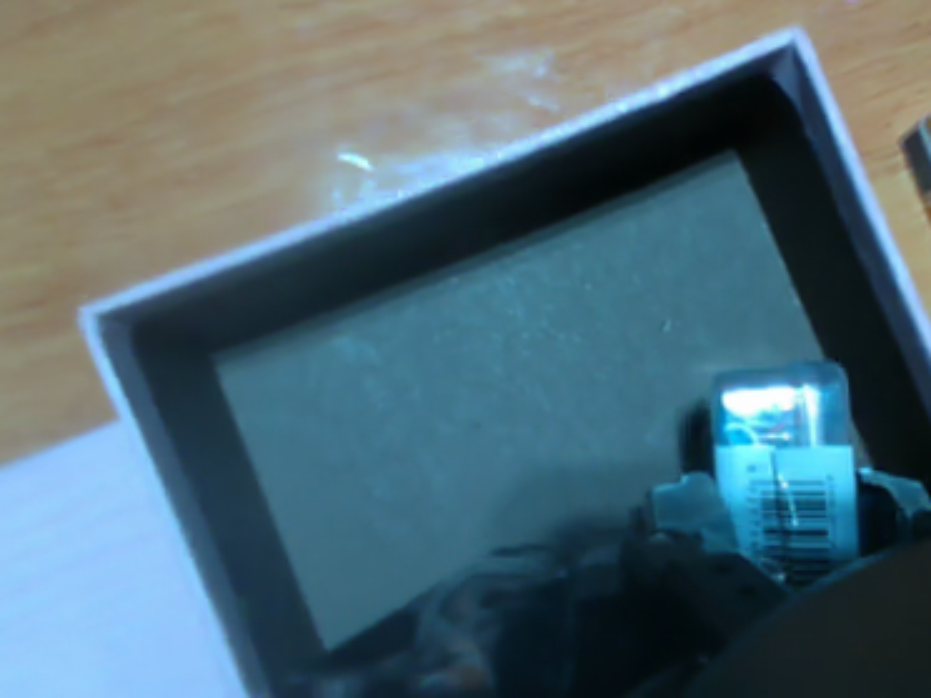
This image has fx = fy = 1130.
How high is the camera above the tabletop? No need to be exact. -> about 11 inches
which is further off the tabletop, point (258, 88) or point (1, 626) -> point (1, 626)
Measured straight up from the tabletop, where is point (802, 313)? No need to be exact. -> about 0 inches
